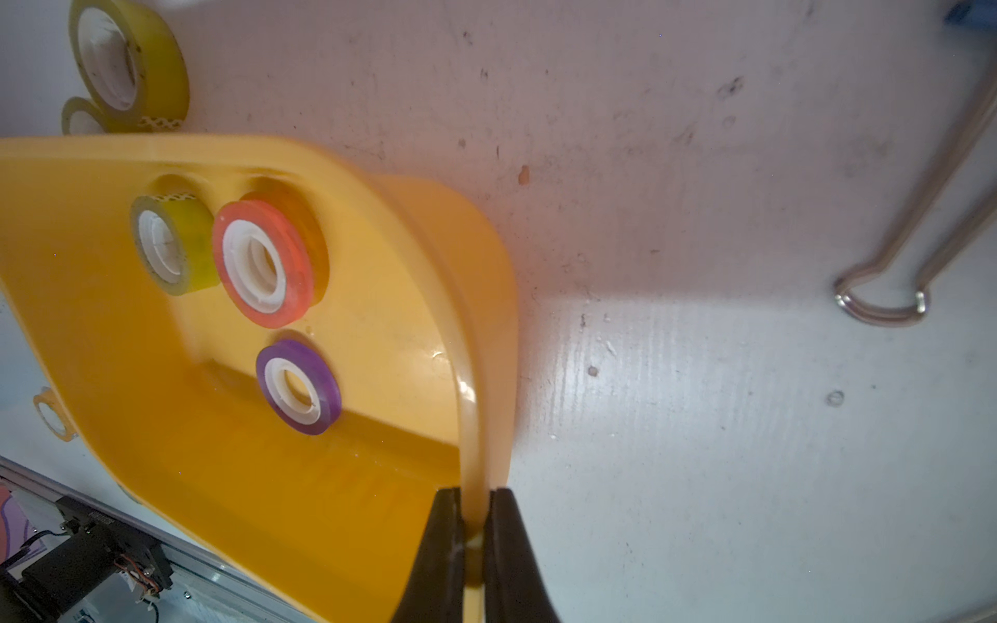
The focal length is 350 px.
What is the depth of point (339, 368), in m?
0.185
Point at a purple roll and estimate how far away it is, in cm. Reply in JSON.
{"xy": [285, 357], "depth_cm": 18.4}
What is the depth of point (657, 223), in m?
0.120
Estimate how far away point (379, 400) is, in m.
0.182
